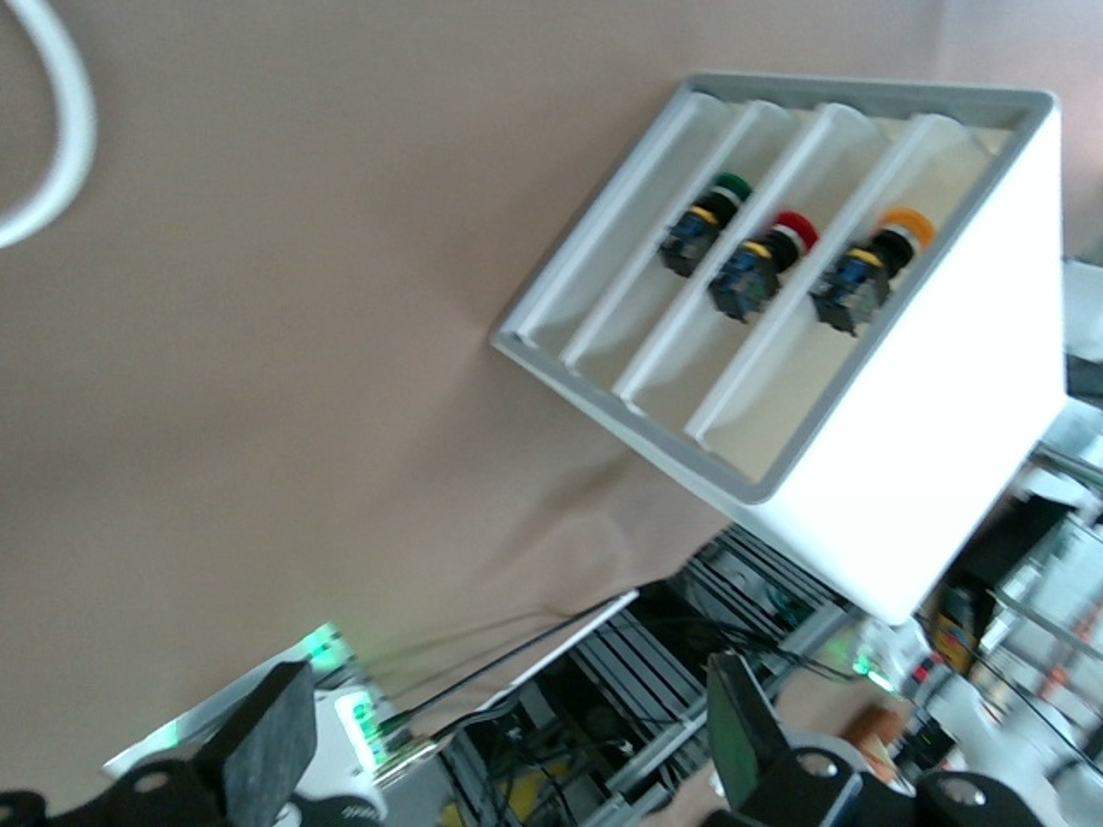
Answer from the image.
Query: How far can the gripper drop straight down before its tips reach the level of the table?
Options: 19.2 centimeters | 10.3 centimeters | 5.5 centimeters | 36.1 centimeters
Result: 36.1 centimeters
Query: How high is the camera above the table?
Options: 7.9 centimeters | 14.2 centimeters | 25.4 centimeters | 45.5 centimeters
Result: 45.5 centimeters
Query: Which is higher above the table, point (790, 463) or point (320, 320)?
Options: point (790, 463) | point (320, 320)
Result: point (790, 463)
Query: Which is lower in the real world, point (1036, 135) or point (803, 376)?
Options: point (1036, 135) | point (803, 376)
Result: point (803, 376)
